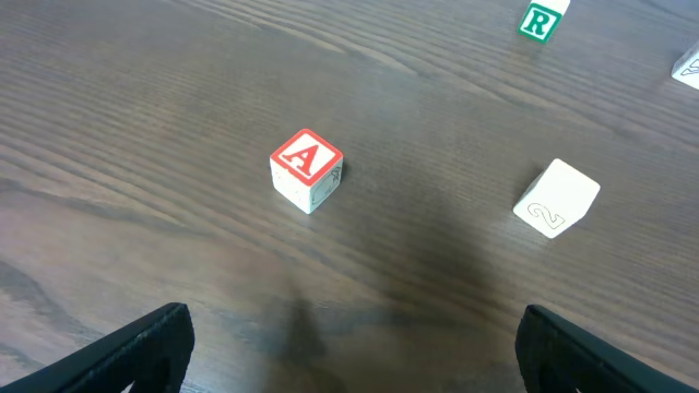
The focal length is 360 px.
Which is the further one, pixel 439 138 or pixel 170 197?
pixel 439 138

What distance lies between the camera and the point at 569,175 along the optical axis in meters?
0.208

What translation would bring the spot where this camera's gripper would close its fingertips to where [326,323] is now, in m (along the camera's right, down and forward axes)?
(-0.013, 0.031, 0.086)

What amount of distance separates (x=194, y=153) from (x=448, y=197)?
165 millimetres

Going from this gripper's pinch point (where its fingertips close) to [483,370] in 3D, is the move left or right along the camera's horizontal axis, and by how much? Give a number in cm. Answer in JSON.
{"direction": "right", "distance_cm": 6.7}

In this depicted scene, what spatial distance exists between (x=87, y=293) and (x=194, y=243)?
55mm

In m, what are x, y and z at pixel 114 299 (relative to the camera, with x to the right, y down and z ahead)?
(-0.120, 0.051, 0.176)

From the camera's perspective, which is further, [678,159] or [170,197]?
[678,159]

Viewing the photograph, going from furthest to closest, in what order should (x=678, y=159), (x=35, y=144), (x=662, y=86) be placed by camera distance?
1. (x=662, y=86)
2. (x=678, y=159)
3. (x=35, y=144)

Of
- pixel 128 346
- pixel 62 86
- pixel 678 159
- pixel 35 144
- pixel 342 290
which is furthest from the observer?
pixel 678 159

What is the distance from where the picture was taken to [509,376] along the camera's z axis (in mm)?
178

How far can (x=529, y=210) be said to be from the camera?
217mm

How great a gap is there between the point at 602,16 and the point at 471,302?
0.354m

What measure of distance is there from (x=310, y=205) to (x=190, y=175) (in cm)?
7.9

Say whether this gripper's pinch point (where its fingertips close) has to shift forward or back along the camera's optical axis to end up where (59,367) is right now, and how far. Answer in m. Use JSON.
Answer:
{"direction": "back", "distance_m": 0.035}

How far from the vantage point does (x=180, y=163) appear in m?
0.221

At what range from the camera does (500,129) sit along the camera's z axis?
26.4 cm

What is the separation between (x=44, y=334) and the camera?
16.5 cm

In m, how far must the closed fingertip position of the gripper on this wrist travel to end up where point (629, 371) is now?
0.060

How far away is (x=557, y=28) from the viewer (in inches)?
13.48

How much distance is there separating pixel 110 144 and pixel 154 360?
19.4 cm

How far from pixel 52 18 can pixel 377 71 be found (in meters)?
0.260

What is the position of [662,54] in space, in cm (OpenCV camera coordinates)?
(29.9, -13.8, 33.9)

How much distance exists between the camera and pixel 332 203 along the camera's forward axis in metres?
0.218

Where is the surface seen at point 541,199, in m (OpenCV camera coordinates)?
(0.110, 0.001, 0.206)

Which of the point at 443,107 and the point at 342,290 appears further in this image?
the point at 443,107

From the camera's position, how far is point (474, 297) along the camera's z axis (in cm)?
19.7
